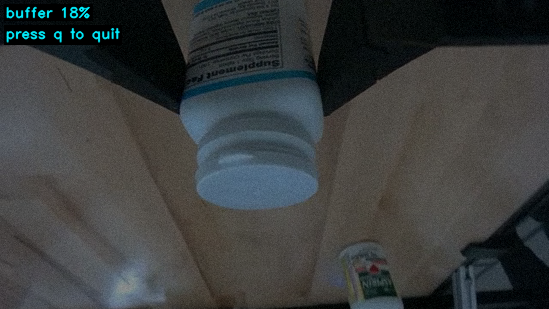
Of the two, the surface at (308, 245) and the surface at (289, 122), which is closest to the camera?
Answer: The surface at (289, 122).
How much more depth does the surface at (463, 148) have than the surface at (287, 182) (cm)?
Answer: 12.4 centimetres.
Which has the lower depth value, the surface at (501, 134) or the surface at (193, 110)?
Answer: The surface at (193, 110).
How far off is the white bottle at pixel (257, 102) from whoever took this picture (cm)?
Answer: 7.6 centimetres.
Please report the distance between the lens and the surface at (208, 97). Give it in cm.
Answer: 7.9 centimetres.
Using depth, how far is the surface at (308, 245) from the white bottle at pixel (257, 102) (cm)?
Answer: 25.1 centimetres.
